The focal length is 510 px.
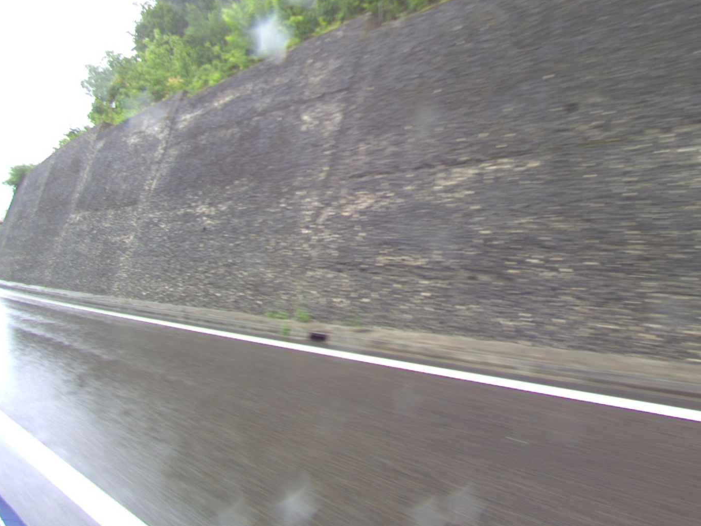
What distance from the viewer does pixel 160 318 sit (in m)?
13.4

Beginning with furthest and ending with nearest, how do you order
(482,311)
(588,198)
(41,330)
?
(41,330), (482,311), (588,198)

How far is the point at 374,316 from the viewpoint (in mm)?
9085

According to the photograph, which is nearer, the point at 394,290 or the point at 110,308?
the point at 394,290

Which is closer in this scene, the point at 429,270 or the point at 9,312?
the point at 429,270

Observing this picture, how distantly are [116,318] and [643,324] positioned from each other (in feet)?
40.2

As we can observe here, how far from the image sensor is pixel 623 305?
6.24m

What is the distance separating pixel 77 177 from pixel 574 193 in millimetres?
26026

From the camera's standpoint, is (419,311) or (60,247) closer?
(419,311)

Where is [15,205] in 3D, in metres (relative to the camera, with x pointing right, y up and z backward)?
(-27.10, 4.60, -43.67)

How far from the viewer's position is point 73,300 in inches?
749

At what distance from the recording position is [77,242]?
2298 cm

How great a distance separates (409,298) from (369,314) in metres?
0.96

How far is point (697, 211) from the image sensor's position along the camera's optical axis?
5845 mm

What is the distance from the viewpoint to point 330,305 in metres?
9.91

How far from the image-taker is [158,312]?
13.9 metres

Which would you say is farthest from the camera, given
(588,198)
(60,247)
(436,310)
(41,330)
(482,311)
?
(60,247)

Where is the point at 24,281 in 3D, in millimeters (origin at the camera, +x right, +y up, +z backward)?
(-17259, -930, -28745)

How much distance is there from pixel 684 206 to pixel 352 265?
18.5 feet

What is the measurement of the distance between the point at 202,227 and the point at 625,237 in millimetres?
11283

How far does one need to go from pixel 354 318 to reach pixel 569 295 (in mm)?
4000

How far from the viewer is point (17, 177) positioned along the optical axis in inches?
1834

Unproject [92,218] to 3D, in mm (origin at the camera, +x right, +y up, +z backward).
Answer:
(-10871, 1861, -22517)
